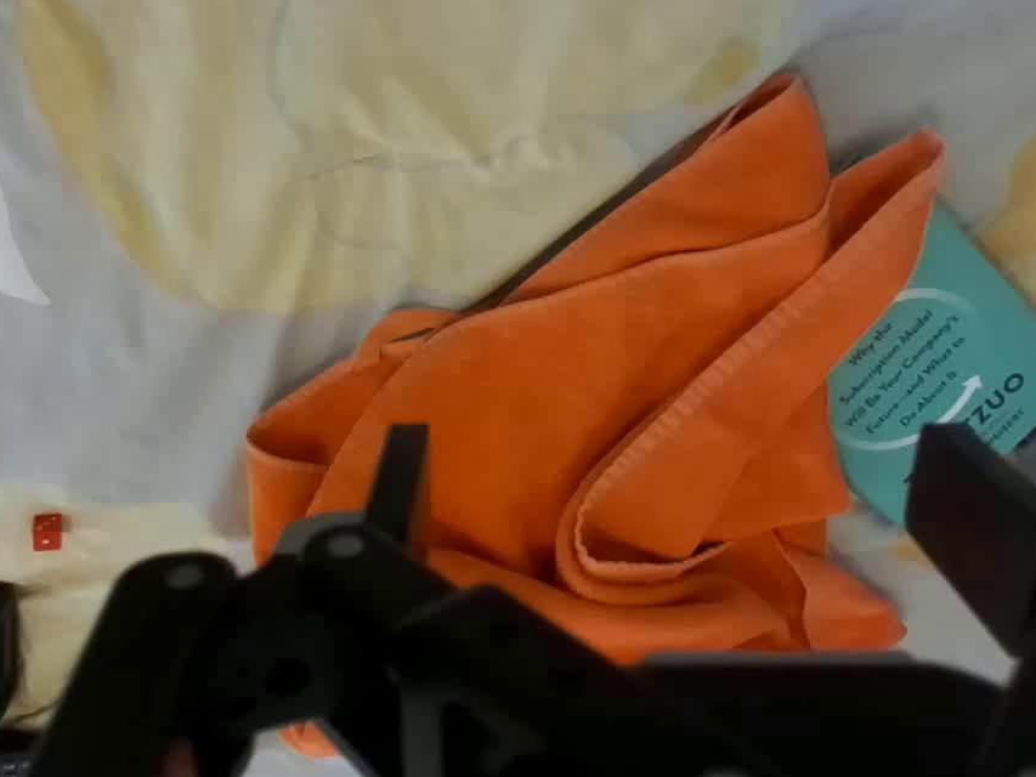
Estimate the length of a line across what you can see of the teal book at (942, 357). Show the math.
True size ≈ 14.5 cm
Opposite edges: (837, 450), (1016, 292)
Size in pixels = √((1016 - 837)² + (450 - 292)²) = 239 px
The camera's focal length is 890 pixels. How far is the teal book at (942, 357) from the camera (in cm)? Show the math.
Distance = focal length × true size / size in pixels = 890 × 14.5 / 239 = 54.0 cm
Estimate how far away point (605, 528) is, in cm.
53.1
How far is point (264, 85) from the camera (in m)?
0.446
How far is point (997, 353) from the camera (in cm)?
57.1
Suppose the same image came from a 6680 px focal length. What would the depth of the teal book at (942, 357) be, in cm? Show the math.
Distance = focal length × true size / size in pixels = 6680 × 14.5 / 239 = 405.3 cm
